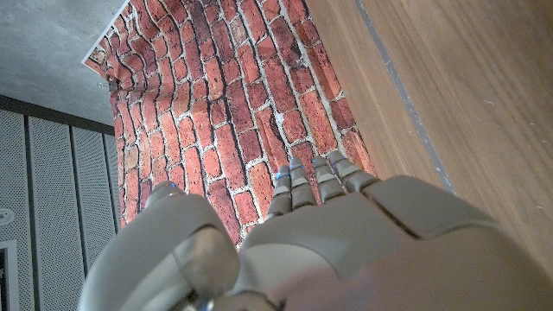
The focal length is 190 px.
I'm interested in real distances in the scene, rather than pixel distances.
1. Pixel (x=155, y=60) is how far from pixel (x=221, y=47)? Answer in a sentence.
In the real scene, pixel (x=221, y=47) and pixel (x=155, y=60) are separated by 32.7 centimeters, point to point.
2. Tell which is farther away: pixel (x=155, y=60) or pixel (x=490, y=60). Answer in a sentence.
Ranking pixel (x=155, y=60) and pixel (x=490, y=60) by depth, the farther comes out as pixel (x=155, y=60).
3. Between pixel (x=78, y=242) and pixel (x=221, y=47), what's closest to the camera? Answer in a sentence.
Between pixel (x=221, y=47) and pixel (x=78, y=242), the nearer to the camera turns out to be pixel (x=221, y=47).
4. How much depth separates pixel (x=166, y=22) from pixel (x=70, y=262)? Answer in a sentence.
The difference in camera distance, pixel (x=70, y=262) minus pixel (x=166, y=22), is 24.9 centimeters.
